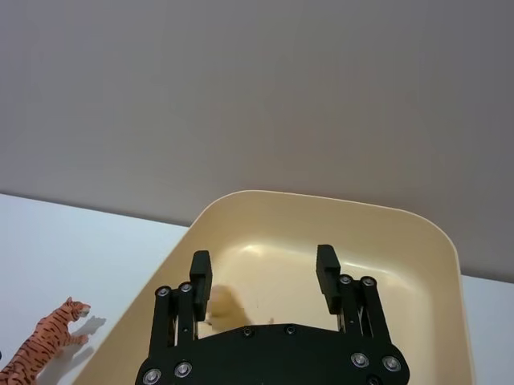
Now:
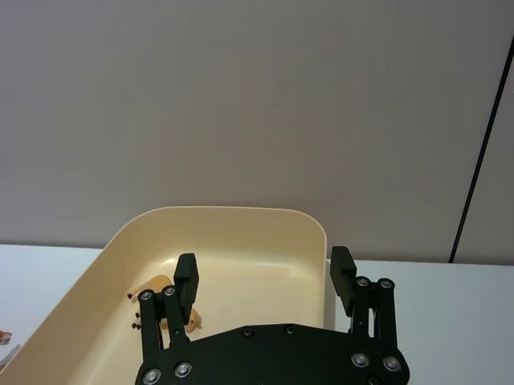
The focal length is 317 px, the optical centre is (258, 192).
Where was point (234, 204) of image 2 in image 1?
[331, 196]
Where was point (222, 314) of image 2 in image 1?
[309, 317]
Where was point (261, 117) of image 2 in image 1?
[395, 98]
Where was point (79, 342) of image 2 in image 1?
hidden
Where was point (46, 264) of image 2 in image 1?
[118, 233]
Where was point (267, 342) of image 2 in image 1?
on the gripper
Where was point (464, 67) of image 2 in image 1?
out of view
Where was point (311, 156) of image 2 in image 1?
[446, 151]
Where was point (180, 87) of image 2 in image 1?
[301, 55]
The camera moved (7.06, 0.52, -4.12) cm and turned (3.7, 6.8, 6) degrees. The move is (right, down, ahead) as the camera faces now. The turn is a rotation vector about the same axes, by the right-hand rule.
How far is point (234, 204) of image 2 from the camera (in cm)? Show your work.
Same point in image 1: (331, 196)
Lens distortion: small
Without the rotation = (331, 196) rotated by (-3.7, -6.8, -6) degrees = (294, 211)
Shift in x = 294 − 234 = 60 px
Pixels from centre = 294 − 258 = 36 px
Depth = (focal length × move right − pixels from centre × move ahead) ÷ shift = (317 × 7.06 − 36 × (-4.12)) ÷ 60 = (2238.02 − (-148.32)) ÷ 60 = 2386.34 ÷ 60 = 39.8 cm
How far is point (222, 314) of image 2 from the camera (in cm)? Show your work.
Same point in image 1: (309, 317)
Lens distortion: small
Without the rotation = (309, 317) rotated by (-3.7, -6.8, -6) degrees = (286, 335)
Shift in x = 286 − 222 = 64 px
Pixels from centre = 286 − 258 = 28 px
Depth = (focal length × move right − pixels from centre × move ahead) ÷ shift = (317 × 7.06 − 28 × (-4.12)) ÷ 64 = (2238.02 − (-115.36)) ÷ 64 = 2353.38 ÷ 64 = 36.8 cm
